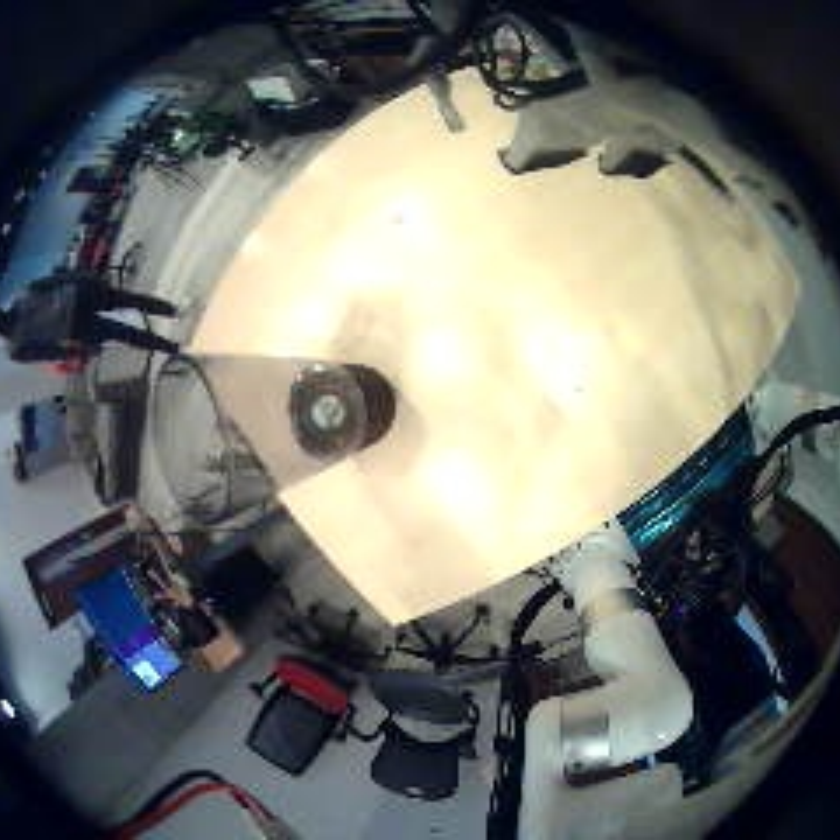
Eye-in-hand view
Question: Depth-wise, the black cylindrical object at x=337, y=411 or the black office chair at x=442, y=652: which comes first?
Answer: Pretty sure it's the black cylindrical object.

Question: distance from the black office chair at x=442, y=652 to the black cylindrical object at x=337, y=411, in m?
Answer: Roughly 1.592 m.

